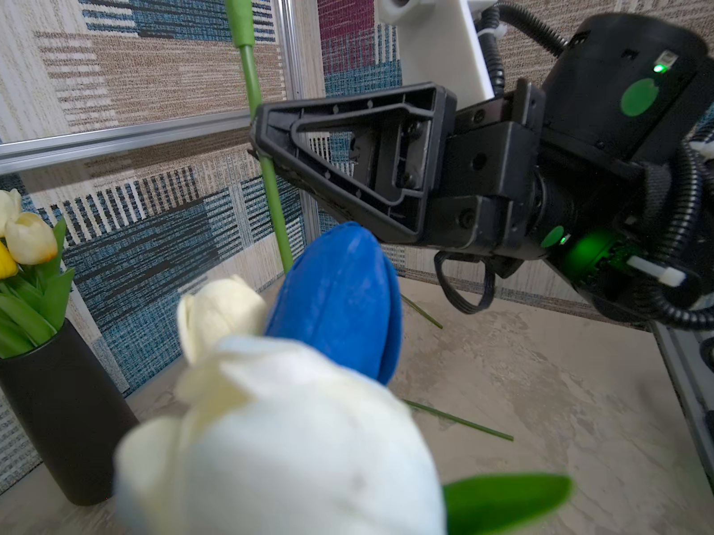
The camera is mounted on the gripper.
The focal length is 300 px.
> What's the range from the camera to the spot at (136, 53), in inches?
16.3 in
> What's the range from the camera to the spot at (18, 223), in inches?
8.8 in
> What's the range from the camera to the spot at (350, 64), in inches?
25.5 in
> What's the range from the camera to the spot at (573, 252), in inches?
7.9 in
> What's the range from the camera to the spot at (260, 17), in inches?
23.7 in
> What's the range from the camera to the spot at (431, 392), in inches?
18.8 in
